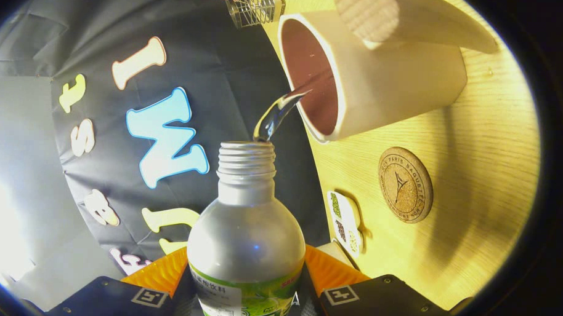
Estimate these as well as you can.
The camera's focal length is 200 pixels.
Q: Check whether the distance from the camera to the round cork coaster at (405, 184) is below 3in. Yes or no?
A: No.
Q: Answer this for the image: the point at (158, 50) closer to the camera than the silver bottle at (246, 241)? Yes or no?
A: No.
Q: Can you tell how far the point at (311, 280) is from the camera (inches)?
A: Roughly 3.4in from the viewpoint.
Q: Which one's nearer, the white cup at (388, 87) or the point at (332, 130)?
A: I'd say the white cup at (388, 87).
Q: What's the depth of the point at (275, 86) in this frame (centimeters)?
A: It's about 58.6cm away.
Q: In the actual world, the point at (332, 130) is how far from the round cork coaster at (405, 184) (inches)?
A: Estimated: 5.2in.
